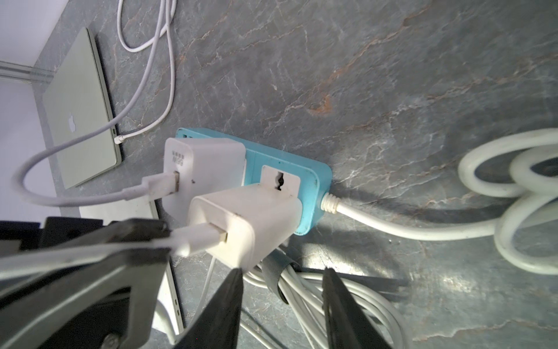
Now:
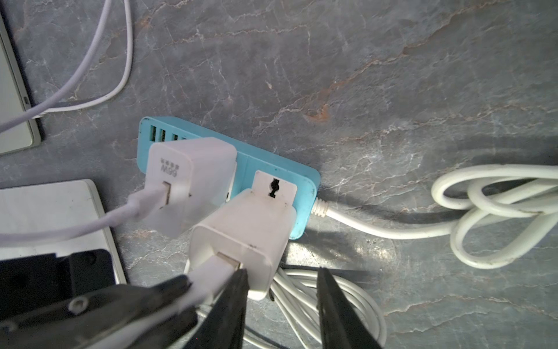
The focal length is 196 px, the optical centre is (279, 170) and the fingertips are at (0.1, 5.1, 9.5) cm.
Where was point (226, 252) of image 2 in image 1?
[216, 223]
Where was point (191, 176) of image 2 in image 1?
[193, 164]
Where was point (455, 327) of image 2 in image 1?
out of view
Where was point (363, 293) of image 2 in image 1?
[387, 304]
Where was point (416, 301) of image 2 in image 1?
[465, 324]
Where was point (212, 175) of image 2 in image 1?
[217, 167]
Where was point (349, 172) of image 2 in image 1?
[358, 162]
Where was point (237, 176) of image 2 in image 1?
[247, 172]
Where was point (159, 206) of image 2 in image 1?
[169, 190]
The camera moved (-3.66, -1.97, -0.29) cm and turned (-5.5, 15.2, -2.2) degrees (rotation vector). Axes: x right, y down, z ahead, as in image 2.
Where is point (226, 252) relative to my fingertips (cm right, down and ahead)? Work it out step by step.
Same point in image 1: (216, 223)
Lens distortion: small
Without the rotation = (216, 223) rotated by (5.5, -15.2, 2.2) degrees = (152, 205)
Parallax in x = 152 − 226 = -74 px
Pixels from centre = 152 − 279 = -127 px
Depth = (focal length × move right − pixels from centre × move ahead) / parallax = (196 × (-3.66) − (-127) × (-0.29)) / (-74) = (-717.36 − 36.83) / (-74) = -754.19 / (-74) = 10.2 cm
Right of the camera ≈ -2.8 cm
Down from the camera ≈ 4.0 cm
From the fingertips = (right, down, depth) − fingertips = (-2.8, 4.0, 10.2) − (0.1, 5.1, 9.5) = (-2.9, -1.1, 0.7) cm
Between the fingers? maybe
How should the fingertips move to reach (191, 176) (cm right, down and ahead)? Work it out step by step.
Same point in image 1: (193, 164)
Lens distortion: small
Without the rotation = (193, 164) rotated by (5.5, -15.2, 2.2) degrees = (120, 137)
Parallax in x = 120 − 191 = -71 px
Pixels from centre = 120 − 279 = -159 px
Depth = (focal length × move right − pixels from centre × move ahead) / parallax = (196 × (-3.66) − (-159) × (-0.29)) / (-71) = (-717.36 − 46.11) / (-71) = -763.47 / (-71) = 10.8 cm
Right of the camera = (x − centre x) × depth / focal length = (191 − 279) × 10.8 / 196 = -4.8 cm
Down from the camera = (y − centre y) × depth / focal length = (176 − 170) × 10.8 / 196 = 0.3 cm
From the fingertips = (right, down, depth) − fingertips = (-4.8, 0.3, 10.8) − (0.1, 5.1, 9.5) = (-4.9, -4.8, 1.3) cm
Between the fingers? no
